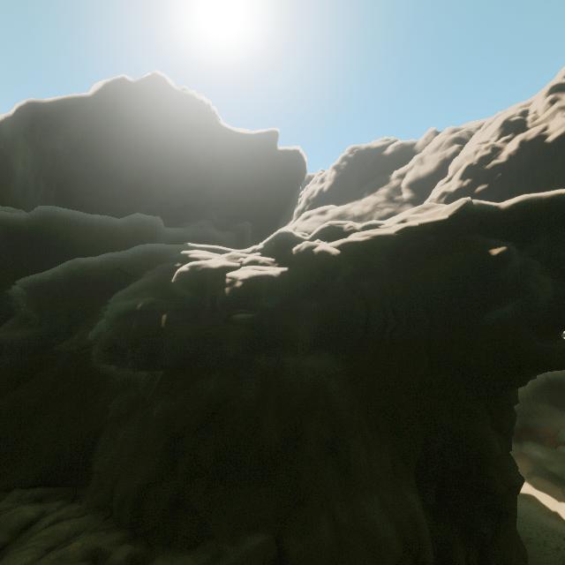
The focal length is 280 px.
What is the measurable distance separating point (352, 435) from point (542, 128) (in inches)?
2321

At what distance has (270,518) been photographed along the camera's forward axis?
7.71 meters

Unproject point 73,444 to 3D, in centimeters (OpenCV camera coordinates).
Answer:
(-784, 608, 1060)

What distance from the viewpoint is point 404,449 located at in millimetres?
9930

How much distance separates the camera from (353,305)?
13.1 m

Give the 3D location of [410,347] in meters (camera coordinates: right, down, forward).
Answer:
(5.41, 2.75, 11.98)

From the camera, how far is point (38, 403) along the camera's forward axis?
11.4 meters

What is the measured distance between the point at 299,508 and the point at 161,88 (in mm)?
42505

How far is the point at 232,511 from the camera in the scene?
25.4 ft

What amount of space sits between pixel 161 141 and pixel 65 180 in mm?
10712

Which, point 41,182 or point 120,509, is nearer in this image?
point 120,509

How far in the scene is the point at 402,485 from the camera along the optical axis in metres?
8.98

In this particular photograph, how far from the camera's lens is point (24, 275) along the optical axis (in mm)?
15875

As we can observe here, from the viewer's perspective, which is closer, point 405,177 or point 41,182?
point 41,182

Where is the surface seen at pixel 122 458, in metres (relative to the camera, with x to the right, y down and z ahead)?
(-4.94, 5.43, 8.70)

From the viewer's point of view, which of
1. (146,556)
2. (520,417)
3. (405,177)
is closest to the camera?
(146,556)

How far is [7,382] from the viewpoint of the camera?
11867 mm

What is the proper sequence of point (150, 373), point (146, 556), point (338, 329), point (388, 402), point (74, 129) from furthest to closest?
point (74, 129), point (338, 329), point (388, 402), point (150, 373), point (146, 556)

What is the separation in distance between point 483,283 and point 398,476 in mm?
7395

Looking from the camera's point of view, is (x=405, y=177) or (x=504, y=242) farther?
(x=405, y=177)

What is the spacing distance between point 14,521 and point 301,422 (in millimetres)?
8832

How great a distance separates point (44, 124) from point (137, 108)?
31.8 feet

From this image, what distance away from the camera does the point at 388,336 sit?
12.3 m
